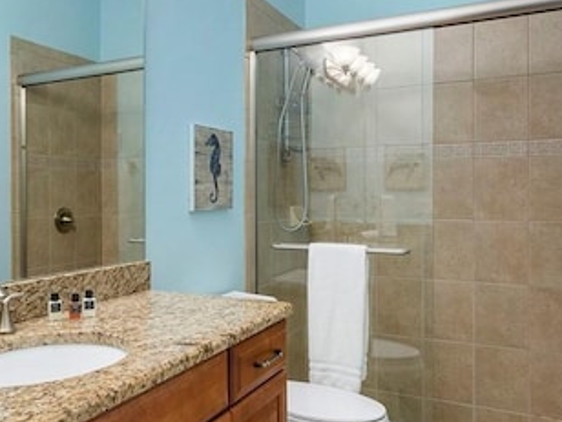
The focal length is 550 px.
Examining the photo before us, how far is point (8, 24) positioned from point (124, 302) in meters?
0.84

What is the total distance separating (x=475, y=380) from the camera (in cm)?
298

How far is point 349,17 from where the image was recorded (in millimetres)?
3156

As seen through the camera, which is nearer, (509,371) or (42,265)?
(42,265)

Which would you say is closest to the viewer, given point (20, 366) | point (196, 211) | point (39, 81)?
point (20, 366)

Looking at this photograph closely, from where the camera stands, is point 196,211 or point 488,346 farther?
point 488,346

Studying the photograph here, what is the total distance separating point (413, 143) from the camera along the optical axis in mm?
2455

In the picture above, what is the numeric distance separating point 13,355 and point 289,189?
5.49 ft

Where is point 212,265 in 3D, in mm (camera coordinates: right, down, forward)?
(-284, 219, 2202)

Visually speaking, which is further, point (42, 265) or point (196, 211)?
point (196, 211)

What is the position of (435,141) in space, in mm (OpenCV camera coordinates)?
(770, -360, 2991)

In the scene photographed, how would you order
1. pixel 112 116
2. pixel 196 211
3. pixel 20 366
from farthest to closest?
pixel 196 211
pixel 112 116
pixel 20 366

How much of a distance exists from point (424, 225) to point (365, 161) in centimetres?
36

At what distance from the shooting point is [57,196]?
4.85 feet

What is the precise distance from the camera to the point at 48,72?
143 cm

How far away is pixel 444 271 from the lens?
3.02 metres

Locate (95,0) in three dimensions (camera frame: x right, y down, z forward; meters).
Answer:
(-0.57, -0.64, 1.60)

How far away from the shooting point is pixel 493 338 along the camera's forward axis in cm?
295

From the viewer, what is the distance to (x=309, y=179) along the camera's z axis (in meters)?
2.63

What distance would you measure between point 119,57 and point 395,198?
1323 mm

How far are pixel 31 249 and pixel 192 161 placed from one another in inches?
30.8

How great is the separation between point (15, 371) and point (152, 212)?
82 centimetres

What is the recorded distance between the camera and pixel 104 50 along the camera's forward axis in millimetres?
1633
